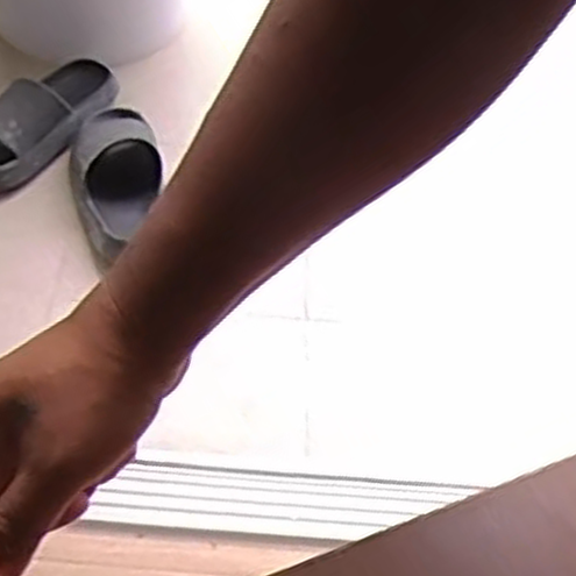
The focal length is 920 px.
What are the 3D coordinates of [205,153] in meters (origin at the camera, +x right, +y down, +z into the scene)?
(-0.033, -0.052, 0.357)

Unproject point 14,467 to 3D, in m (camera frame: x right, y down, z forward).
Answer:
(-0.107, 0.070, 0.350)

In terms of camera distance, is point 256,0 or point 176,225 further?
point 256,0

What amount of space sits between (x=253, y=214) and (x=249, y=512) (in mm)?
532

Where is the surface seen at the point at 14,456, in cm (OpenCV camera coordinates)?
(-10.7, 6.6, 35.0)

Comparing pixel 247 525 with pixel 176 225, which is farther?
pixel 247 525

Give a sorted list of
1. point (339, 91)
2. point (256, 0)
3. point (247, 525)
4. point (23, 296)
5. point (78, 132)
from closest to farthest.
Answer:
1. point (339, 91)
2. point (247, 525)
3. point (23, 296)
4. point (78, 132)
5. point (256, 0)

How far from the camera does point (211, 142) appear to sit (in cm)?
35.5

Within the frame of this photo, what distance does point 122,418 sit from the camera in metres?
0.362

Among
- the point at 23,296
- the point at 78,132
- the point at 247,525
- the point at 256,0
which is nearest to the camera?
the point at 247,525

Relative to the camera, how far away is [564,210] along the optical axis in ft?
6.307

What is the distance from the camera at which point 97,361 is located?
0.356 m

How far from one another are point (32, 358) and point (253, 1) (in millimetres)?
1512

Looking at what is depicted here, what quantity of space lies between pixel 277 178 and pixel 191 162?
0.113ft

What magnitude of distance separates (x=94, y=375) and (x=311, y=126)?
0.127 metres

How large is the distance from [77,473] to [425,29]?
0.696ft

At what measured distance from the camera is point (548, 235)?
1943 millimetres

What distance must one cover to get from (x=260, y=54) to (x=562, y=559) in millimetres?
231

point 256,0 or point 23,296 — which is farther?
point 256,0

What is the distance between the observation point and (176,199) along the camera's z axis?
358 mm

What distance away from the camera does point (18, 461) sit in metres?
0.348

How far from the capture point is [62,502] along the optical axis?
35.3cm

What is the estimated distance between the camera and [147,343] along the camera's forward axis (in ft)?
1.196
